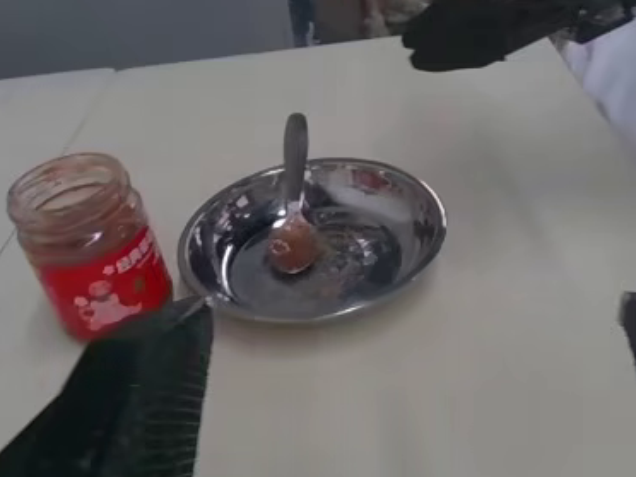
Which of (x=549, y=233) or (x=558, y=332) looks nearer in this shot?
(x=558, y=332)

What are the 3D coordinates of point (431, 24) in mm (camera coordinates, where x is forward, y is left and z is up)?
(299, -51, 95)

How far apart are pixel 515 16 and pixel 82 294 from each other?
0.747ft

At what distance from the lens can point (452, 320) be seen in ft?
1.045

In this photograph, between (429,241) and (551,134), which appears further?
(551,134)

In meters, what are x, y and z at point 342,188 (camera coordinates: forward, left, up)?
(0.391, -0.015, 0.028)

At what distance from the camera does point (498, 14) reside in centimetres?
28.5

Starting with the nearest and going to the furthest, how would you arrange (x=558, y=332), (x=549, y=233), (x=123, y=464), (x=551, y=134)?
(x=123, y=464) < (x=558, y=332) < (x=549, y=233) < (x=551, y=134)

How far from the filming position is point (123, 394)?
0.070m

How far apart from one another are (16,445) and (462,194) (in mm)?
357

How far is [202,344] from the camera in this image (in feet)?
0.318

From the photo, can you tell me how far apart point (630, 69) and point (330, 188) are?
1.169 ft

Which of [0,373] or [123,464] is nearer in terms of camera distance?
[123,464]

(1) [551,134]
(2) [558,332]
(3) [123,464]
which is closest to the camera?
(3) [123,464]

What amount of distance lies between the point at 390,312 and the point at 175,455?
0.842 feet

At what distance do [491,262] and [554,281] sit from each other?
0.034 m

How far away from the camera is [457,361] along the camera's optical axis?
29.7 cm

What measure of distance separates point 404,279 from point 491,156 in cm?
15.7

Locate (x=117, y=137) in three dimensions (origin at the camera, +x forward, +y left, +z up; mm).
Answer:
(532, 154, 78)

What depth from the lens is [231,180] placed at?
17.53 inches

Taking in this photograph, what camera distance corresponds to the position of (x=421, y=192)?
1.198 feet

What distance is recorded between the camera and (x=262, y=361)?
314mm

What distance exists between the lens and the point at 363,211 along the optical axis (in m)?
0.383
